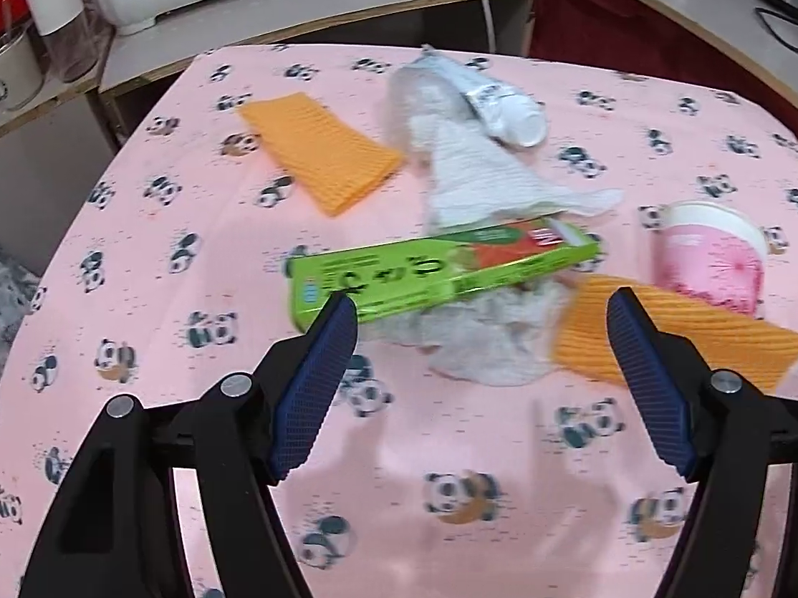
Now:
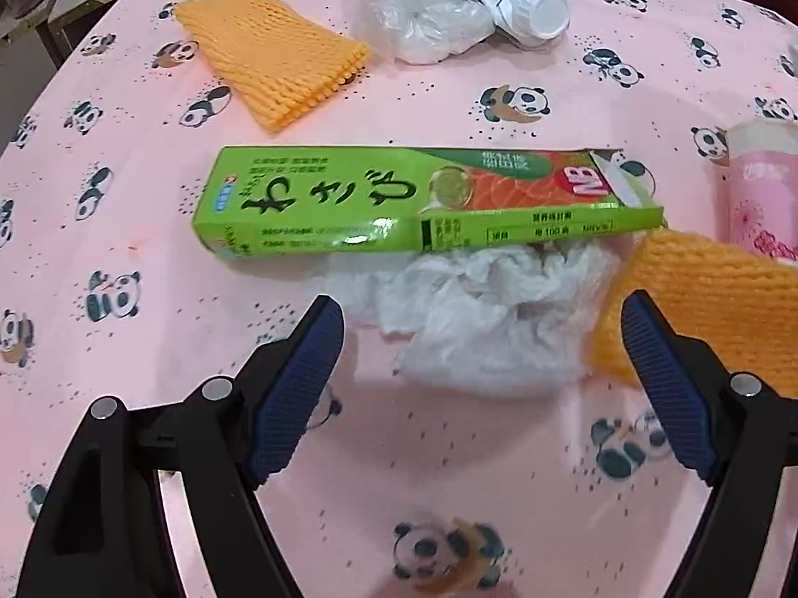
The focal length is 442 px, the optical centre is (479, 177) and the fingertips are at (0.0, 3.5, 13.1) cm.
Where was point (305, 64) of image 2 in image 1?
[352, 165]
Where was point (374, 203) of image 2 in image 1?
[418, 277]
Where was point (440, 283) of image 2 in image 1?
[456, 314]
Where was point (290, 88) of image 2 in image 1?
[344, 184]
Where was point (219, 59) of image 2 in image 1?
[284, 156]
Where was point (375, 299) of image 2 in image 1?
[416, 326]
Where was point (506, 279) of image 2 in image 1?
[498, 309]
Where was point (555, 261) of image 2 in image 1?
[529, 296]
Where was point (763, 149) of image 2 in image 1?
[685, 223]
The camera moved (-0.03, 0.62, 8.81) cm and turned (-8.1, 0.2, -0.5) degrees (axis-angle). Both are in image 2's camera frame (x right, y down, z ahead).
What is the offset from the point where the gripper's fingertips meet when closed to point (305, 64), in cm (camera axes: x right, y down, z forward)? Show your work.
Same point in image 1: (352, 165)
Lens distortion: too large to triangulate
Depth ≈ 20.6 cm
Right of the camera ≈ -8.8 cm
Down from the camera ≈ -5.7 cm
From the fingertips = (right, down, depth) - fingertips = (-8.8, -5.7, 20.6) - (0.0, 3.5, 13.1) = (-8.8, -9.2, 7.5) cm
Would the fingertips close on that exact spot? no
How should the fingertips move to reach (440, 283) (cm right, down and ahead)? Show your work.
Same point in image 1: (456, 314)
Lens distortion: too large to triangulate
Depth ≈ 13.7 cm
Right of the camera = (x - centre x) * depth / focal length = (440 - 479) * 13.7 / 442 = -1.2 cm
Down from the camera = (y - centre y) * depth / focal length = (283 - 177) * 13.7 / 442 = 3.3 cm
From the fingertips = (right, down, depth) - fingertips = (-1.2, 3.3, 13.7) - (0.0, 3.5, 13.1) = (-1.2, -0.2, 0.6) cm
Would the fingertips close on that exact spot? maybe
